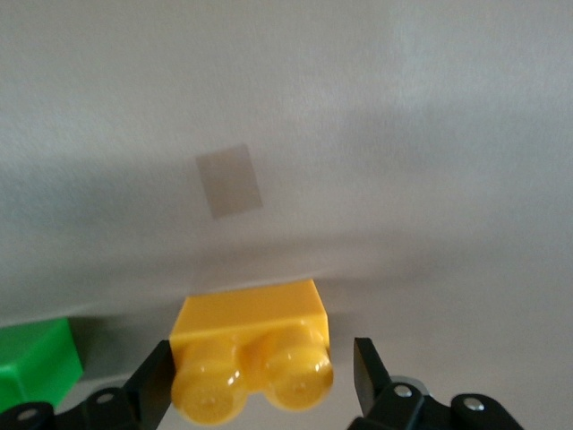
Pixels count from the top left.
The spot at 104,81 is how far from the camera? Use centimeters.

14.4

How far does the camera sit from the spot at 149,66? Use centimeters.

14.4

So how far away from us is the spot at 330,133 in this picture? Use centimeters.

15.9

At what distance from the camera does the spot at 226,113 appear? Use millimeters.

152

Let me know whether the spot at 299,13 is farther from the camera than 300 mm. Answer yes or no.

No

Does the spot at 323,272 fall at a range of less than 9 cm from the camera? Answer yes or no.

No

